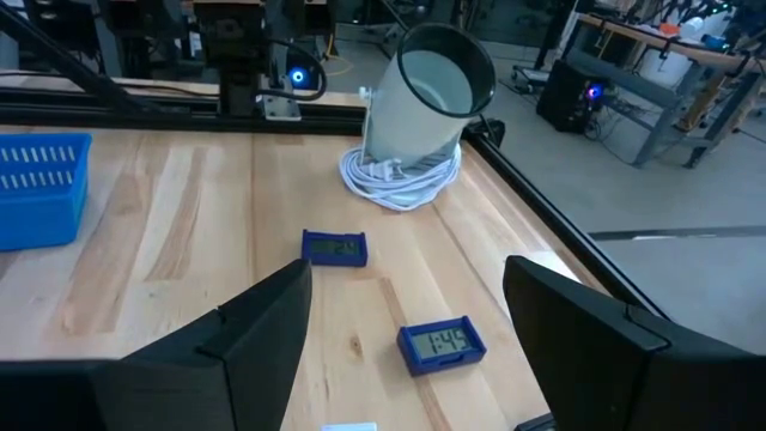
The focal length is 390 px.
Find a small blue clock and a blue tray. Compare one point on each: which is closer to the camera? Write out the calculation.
Small blue clock: pixel (439, 346), depth ≈ 30.2 cm
Blue tray: pixel (43, 159), depth ≈ 37.1 cm
Comparison: 30.2 < 37.1
Closer: small blue clock
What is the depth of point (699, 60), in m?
2.524
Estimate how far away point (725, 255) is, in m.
2.143
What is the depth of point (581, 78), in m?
3.055
